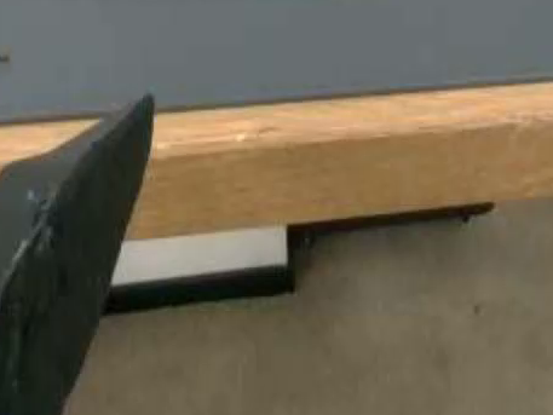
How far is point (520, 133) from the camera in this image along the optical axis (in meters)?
0.16

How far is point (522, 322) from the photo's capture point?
105.1 cm

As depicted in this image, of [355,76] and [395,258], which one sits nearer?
[355,76]

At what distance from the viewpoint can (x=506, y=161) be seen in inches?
6.30

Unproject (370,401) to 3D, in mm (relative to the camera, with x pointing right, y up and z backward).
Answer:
(157, -235, -975)

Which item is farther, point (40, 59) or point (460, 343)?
point (460, 343)

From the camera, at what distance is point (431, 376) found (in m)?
0.99

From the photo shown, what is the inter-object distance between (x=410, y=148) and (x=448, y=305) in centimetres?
98.5

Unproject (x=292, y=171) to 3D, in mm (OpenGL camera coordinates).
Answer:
(5, 7, -158)

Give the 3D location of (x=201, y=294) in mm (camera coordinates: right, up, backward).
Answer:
(-136, -120, -1137)

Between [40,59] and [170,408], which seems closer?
[40,59]

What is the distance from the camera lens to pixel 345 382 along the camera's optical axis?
99.9cm

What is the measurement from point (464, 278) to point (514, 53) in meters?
1.01

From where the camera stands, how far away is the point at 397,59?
0.17 m

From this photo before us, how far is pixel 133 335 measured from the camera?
1097mm

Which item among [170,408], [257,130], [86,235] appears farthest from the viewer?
[170,408]

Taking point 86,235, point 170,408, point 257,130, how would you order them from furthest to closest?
1. point 170,408
2. point 257,130
3. point 86,235

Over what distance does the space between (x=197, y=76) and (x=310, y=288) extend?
0.98m

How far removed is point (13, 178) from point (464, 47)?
128 millimetres

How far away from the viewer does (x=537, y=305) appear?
1.07 meters

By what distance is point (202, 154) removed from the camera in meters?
0.15

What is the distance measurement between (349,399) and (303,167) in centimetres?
86.4

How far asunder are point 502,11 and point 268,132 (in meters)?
0.09
